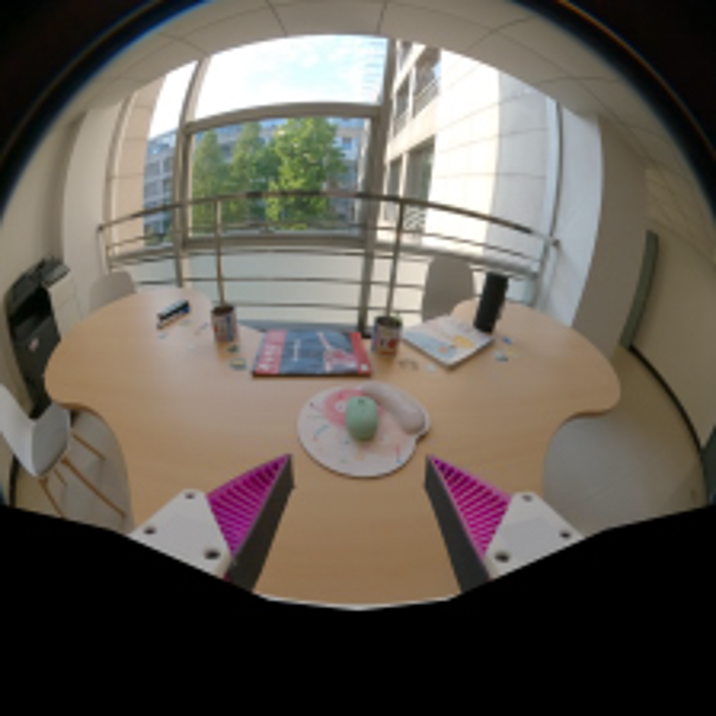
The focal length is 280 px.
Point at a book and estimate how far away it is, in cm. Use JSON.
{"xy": [279, 353], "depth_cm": 68.5}
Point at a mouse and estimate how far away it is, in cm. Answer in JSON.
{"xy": [362, 410], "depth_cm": 49.0}
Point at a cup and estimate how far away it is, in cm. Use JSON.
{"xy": [222, 318], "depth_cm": 67.3}
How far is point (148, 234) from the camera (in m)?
1.699
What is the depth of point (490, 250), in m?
2.009
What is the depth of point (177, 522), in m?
0.070
